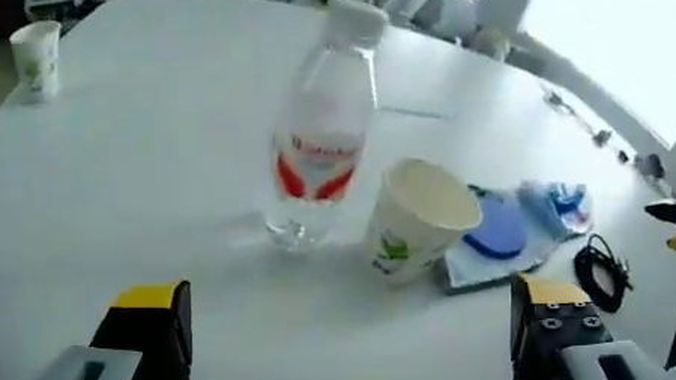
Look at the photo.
Ignore everything else; how wide is the bottle located at column 319, row 137? Give it in m. Format: JSON
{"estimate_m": 0.047}
Give me the range from the camera to the bottle located at column 319, row 137. Give it in m. Format: JSON
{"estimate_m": 0.166}
need width of the paper cup located at column 412, row 191
Give it in m. Format: JSON
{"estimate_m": 0.088}
